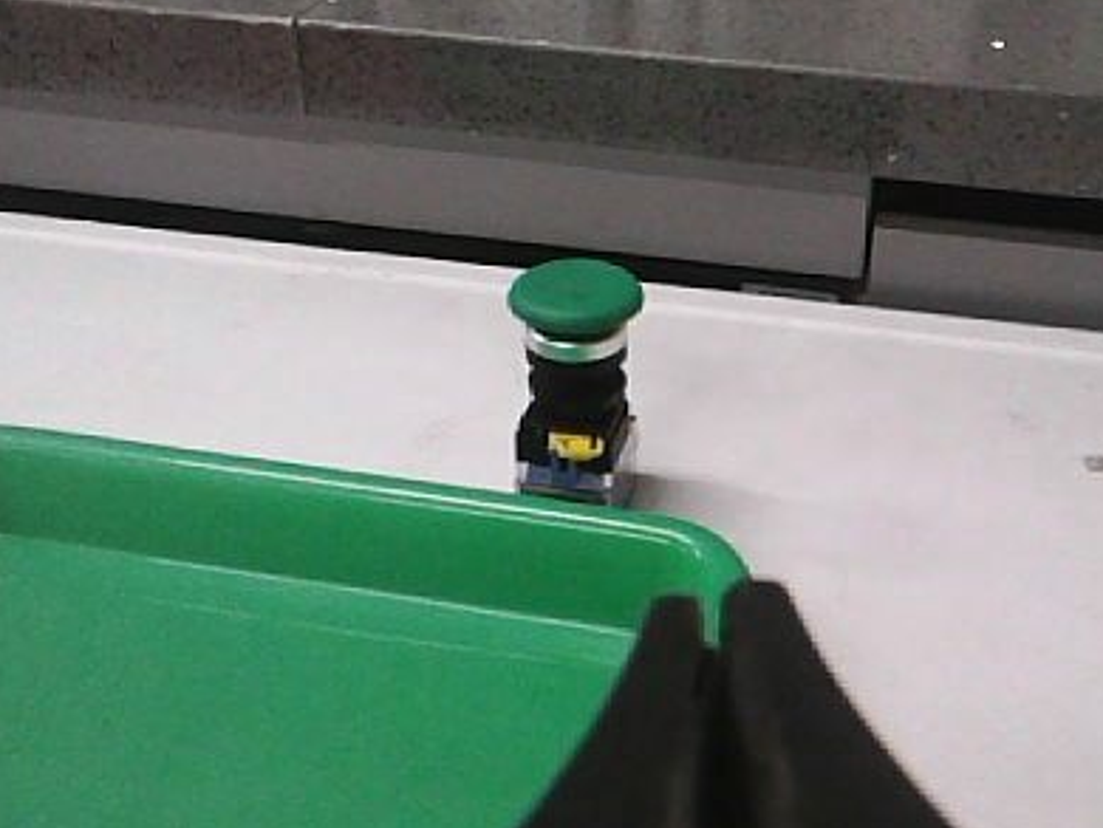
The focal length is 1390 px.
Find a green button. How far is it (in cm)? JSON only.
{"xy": [572, 298], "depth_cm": 39.0}
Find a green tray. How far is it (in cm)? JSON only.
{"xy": [176, 727], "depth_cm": 34.4}
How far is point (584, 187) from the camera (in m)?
0.559
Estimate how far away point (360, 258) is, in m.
0.576
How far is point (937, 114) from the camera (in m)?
0.501
